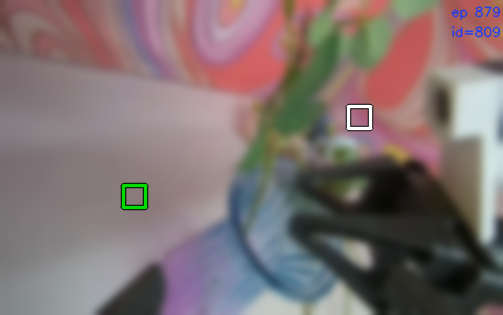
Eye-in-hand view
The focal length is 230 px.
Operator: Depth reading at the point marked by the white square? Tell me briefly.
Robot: 75.4 cm, roughly.
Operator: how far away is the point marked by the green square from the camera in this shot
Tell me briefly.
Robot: Around 35.0 cm.
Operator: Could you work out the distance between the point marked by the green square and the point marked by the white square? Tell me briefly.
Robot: Somewhere around 69.2 cm.
